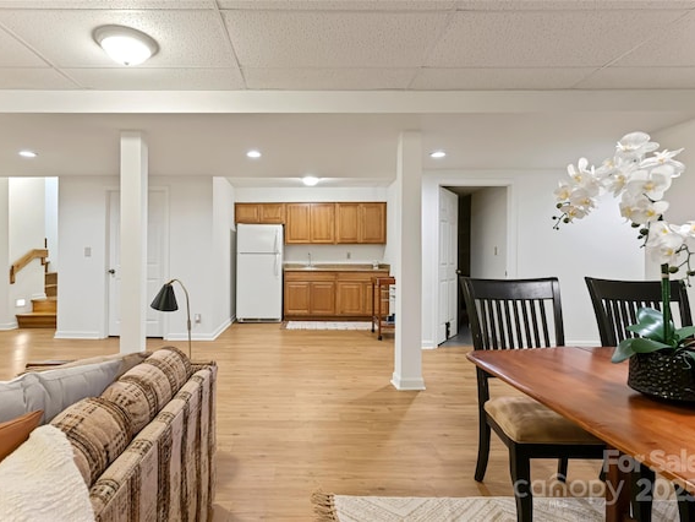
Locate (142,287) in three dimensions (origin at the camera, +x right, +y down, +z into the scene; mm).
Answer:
(-1665, 213, 2848)

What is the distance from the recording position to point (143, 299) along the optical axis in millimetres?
2872

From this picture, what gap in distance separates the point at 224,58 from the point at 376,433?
250 cm

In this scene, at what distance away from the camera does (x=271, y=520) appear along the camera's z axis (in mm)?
1525

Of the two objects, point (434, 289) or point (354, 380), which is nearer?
point (354, 380)

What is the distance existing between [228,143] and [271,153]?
1.47ft

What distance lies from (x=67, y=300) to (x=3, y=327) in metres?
1.45

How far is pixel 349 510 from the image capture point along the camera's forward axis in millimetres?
1578

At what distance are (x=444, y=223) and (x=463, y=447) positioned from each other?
2.99 meters

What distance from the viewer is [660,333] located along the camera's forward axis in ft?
3.47

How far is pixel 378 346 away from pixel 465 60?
10.6 feet

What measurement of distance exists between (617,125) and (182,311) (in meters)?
4.99

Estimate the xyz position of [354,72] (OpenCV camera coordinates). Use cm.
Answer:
(4, -123, 235)

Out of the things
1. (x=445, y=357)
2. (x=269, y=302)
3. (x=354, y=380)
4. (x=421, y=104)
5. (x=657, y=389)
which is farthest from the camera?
(x=269, y=302)

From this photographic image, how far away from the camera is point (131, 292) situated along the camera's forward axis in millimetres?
2802

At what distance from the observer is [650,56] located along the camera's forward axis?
222 centimetres

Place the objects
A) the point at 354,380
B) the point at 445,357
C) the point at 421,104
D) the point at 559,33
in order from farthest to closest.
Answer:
the point at 445,357
the point at 354,380
the point at 421,104
the point at 559,33

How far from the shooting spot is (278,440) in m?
2.16

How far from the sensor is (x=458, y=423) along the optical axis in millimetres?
2432

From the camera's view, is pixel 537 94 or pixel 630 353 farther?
pixel 537 94

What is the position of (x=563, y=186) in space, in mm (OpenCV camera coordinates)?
(699, -240, 1179)

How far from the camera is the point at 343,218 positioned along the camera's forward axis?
6.38 meters
